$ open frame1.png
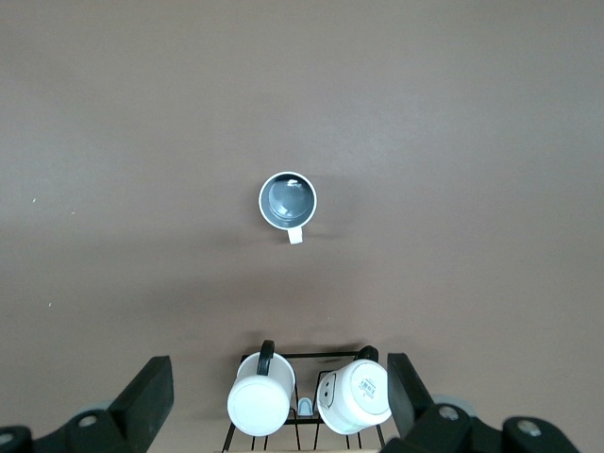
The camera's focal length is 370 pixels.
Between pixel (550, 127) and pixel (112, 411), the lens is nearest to pixel (112, 411).
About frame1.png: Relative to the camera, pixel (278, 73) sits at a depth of 23.0 inches.
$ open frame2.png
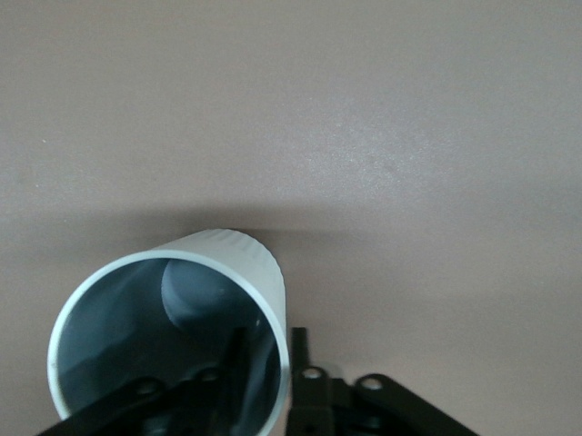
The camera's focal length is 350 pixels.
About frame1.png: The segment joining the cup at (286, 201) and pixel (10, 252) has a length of 19.4 inches.
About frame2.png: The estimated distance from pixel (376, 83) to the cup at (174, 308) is 7.2 inches.
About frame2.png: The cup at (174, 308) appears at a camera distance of 8.5 inches.
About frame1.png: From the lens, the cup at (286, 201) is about 23.8 inches away.
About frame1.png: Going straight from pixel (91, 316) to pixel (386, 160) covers 23.1 inches.
